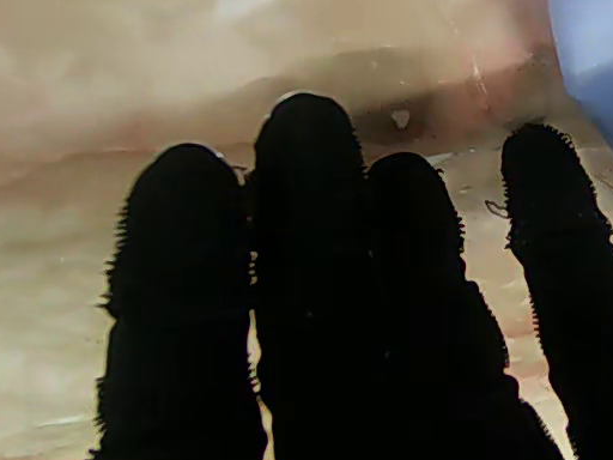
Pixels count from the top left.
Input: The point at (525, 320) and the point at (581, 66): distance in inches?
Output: 5.2 inches
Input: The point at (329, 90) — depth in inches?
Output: 5.0 inches
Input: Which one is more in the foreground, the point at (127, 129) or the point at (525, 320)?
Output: The point at (127, 129)
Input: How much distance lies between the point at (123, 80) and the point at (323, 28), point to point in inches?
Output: 1.4 inches
